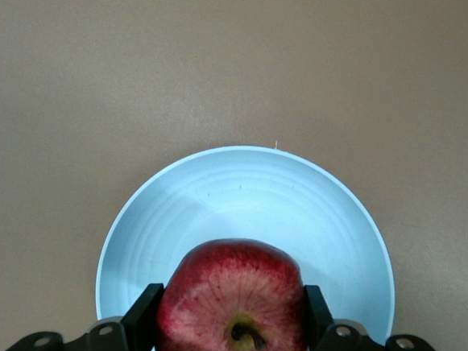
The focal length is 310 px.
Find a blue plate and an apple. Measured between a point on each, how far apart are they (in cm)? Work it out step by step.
Blue plate: pixel (269, 196), depth ≈ 22.6 cm
Apple: pixel (229, 318), depth ≈ 12.2 cm
Difference across the image ≈ 5.1 cm
Depth difference = 22.6 - 12.2 = 10.4 cm
Straight-line distance = √(difference across the image² + depth difference²) = √(5.1² + 10.4²) = 11.6 cm
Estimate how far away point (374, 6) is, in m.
0.23
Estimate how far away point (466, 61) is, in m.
0.23
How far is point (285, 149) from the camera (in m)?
0.23
